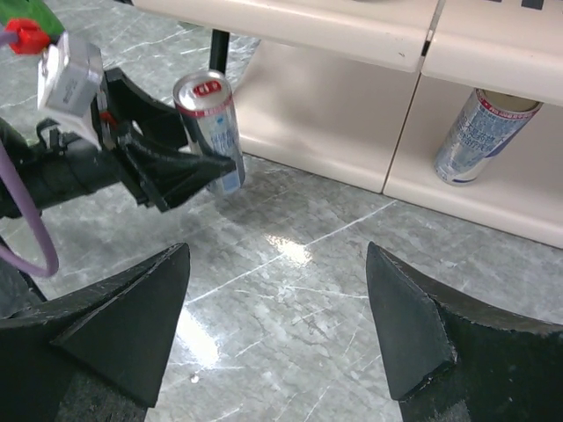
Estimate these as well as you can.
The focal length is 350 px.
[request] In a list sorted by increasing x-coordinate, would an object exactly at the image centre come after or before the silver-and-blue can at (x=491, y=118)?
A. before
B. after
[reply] A
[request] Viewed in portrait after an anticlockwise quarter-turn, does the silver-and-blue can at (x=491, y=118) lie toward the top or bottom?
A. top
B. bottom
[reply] A
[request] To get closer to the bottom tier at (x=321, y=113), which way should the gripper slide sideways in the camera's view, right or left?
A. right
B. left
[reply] A
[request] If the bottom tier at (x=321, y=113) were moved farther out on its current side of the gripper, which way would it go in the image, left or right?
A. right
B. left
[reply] A
